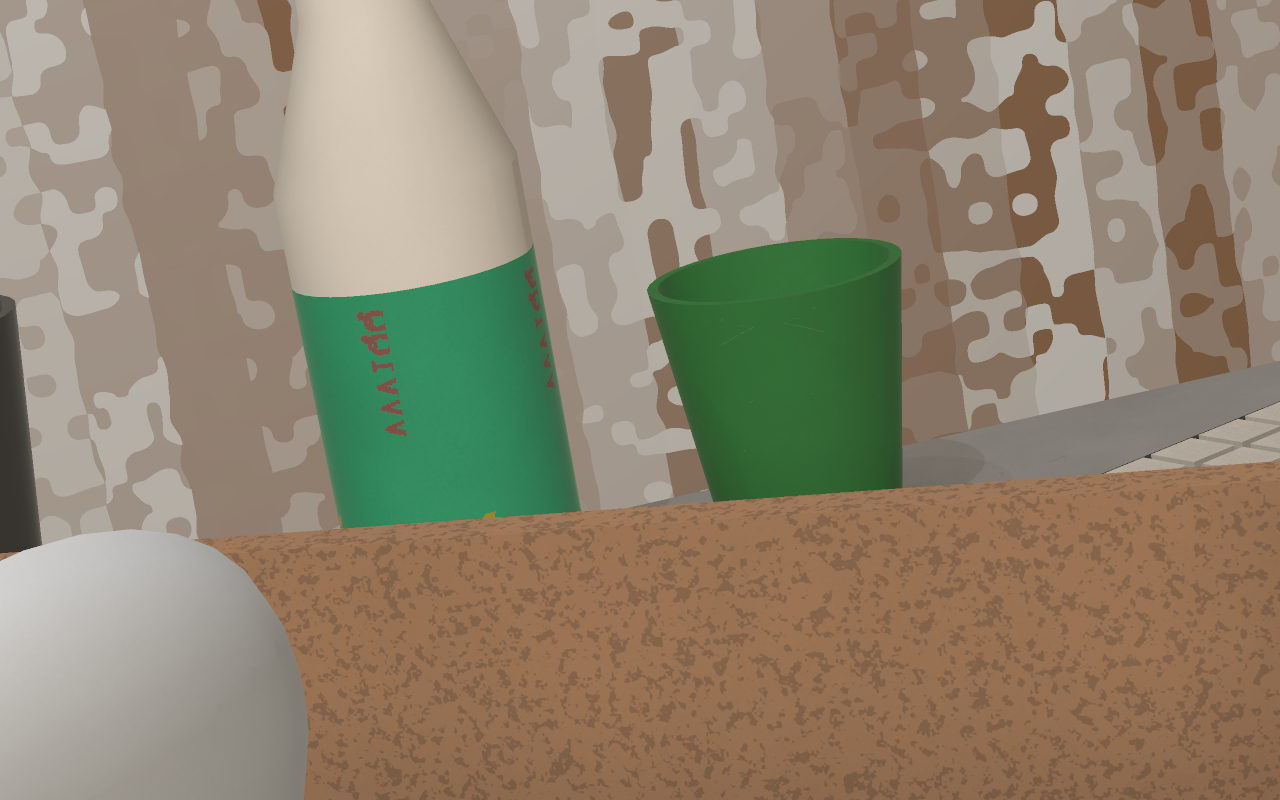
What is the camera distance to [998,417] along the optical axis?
1.147m

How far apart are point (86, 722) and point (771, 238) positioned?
0.785 meters

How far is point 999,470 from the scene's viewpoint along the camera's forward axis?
2.608ft

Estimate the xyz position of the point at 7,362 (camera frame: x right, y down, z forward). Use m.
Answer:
(-0.170, -0.010, 0.709)

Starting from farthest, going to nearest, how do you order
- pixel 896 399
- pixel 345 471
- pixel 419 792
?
pixel 896 399 > pixel 345 471 > pixel 419 792

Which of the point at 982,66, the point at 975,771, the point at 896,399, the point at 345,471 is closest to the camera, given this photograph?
the point at 975,771

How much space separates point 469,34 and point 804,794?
567mm

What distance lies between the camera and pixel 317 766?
23.01 inches

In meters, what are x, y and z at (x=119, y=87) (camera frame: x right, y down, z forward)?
(-0.204, -0.122, 1.036)

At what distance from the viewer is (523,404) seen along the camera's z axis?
2.087ft

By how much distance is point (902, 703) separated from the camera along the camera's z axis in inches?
21.30

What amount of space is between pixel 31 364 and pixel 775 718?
1.886 feet

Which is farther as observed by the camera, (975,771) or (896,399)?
(896,399)

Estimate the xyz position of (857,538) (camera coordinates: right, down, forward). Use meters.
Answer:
(0.044, 0.028, 0.533)

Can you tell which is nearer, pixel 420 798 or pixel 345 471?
pixel 420 798

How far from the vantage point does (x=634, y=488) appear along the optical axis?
1.117 metres

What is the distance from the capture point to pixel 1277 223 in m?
1.156

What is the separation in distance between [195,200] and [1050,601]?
0.598 metres

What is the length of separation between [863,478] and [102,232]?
427 mm

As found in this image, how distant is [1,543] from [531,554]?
0.709 feet

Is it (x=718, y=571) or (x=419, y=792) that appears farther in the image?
(x=419, y=792)

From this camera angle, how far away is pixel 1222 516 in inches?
20.11

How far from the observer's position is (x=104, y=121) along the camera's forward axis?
1.037 meters
